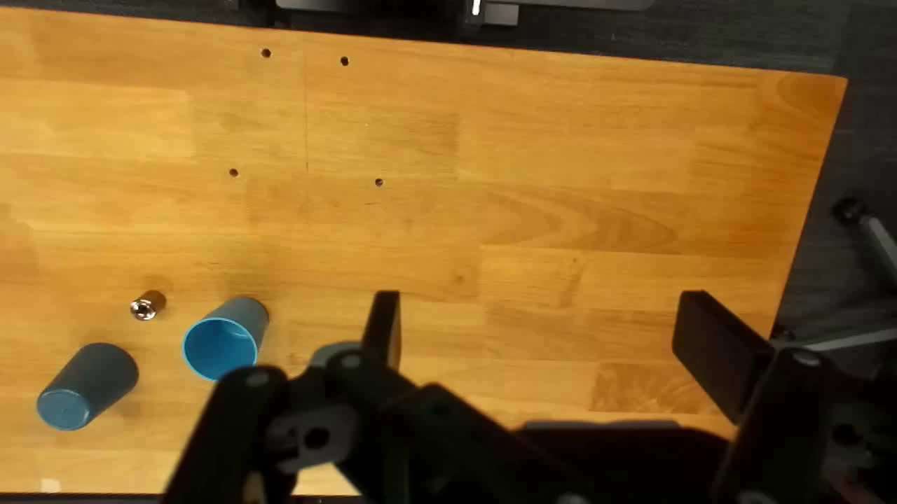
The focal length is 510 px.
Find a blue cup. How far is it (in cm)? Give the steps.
Location: (222, 340)
Endpoints: (190, 366), (267, 314)
Span in pixels = √((267 - 190)² + (366 - 314)²) = 93 px
Physical span ≈ 9.8 cm
Depth = focal length × physical span / span in pixels = 510 × 9.8 / 93 = 53.7 cm
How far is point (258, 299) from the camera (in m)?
0.622
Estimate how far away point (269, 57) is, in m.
0.537
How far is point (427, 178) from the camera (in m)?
0.583
